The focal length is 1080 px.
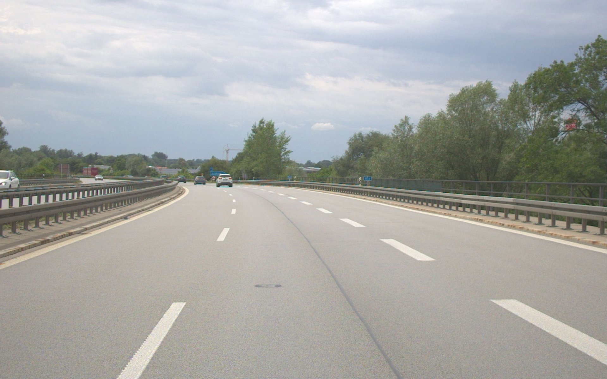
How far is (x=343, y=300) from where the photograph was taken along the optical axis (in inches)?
501

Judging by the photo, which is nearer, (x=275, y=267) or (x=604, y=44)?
(x=275, y=267)

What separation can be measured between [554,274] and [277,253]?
623 cm

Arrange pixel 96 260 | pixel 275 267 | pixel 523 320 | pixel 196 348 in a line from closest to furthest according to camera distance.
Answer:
pixel 196 348 → pixel 523 320 → pixel 275 267 → pixel 96 260

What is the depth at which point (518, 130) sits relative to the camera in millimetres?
79100

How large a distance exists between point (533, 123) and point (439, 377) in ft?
232

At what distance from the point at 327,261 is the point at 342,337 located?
837 centimetres

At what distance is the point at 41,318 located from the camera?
1118cm

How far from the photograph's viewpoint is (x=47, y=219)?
1085 inches

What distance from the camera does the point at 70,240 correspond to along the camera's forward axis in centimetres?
2410

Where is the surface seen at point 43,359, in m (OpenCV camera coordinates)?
(-2.09, 1.40, 8.75)

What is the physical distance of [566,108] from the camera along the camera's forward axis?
6709 centimetres

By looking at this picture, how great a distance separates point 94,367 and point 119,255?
36.7 ft

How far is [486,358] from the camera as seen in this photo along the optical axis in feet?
28.8

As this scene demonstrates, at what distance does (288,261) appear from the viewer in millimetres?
18276

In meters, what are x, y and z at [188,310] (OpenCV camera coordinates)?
(-1.23, 1.35, 11.76)

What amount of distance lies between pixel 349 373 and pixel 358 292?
18.0 feet

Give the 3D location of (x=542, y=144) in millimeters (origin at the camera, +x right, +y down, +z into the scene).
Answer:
(14597, -2471, 65713)

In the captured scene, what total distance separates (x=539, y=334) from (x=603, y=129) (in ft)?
185

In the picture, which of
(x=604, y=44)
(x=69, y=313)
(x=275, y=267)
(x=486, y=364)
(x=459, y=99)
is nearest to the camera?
(x=486, y=364)

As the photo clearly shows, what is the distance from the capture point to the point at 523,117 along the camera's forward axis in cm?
7586

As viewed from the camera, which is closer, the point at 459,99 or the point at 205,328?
the point at 205,328

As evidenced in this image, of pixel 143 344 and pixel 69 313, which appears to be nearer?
pixel 143 344
